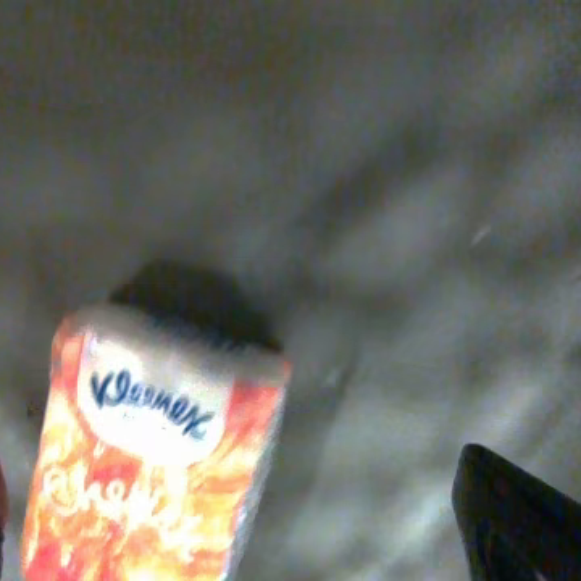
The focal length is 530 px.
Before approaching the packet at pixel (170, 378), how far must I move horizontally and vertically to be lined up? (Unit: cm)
left by 1.3 cm, then up by 0.5 cm

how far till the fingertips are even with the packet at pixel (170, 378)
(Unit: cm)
approximately 2.3 cm

